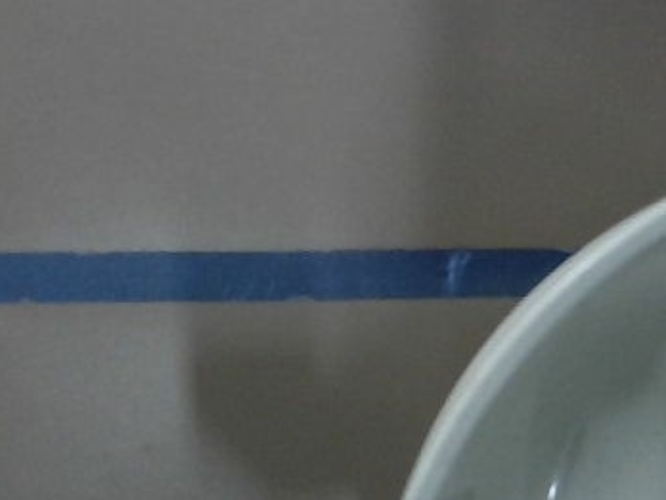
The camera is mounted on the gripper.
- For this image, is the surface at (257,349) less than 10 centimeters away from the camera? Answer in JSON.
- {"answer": false}
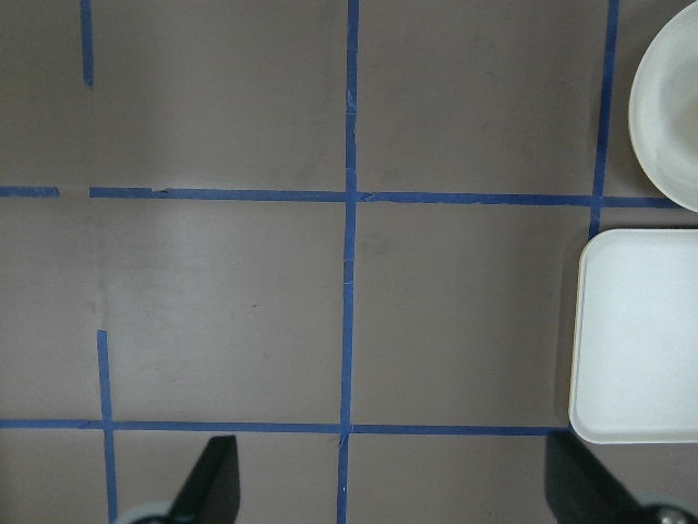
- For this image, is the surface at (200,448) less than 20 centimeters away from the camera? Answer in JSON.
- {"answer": false}
